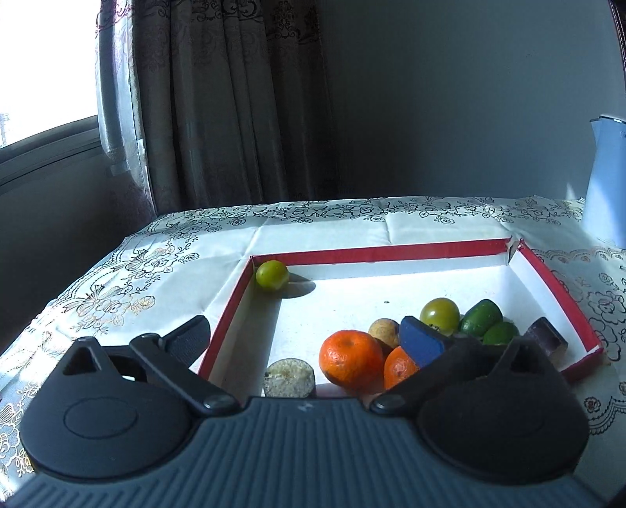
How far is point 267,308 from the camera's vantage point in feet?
0.948

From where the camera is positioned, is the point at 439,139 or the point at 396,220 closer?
the point at 396,220

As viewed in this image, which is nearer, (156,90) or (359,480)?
(359,480)

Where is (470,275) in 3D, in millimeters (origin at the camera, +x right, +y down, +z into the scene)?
(187, 31, 292)

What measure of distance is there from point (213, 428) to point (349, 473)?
2.9 centimetres

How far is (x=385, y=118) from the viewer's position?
1094 mm

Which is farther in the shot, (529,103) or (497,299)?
(529,103)

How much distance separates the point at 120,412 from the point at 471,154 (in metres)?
1.254

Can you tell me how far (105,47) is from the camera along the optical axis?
485 millimetres

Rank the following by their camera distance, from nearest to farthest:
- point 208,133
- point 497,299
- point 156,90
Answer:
point 497,299, point 156,90, point 208,133

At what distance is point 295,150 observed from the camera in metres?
1.106

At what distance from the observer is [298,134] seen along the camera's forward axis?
1.096 m

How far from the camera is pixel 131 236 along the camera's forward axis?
51.5 cm

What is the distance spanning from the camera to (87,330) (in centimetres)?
26.8

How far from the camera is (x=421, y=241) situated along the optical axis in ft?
1.274

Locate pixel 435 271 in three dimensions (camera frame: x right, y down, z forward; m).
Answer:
(0.147, 0.026, 0.307)

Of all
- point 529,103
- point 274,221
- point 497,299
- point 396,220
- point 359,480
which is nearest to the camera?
point 359,480

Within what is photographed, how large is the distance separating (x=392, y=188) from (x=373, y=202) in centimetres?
72.6

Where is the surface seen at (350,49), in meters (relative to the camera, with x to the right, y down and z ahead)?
(0.194, -0.850, 1.024)

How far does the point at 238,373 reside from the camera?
0.216 meters

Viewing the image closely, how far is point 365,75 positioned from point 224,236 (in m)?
0.995

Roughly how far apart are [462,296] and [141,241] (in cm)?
52.6

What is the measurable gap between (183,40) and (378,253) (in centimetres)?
67.2
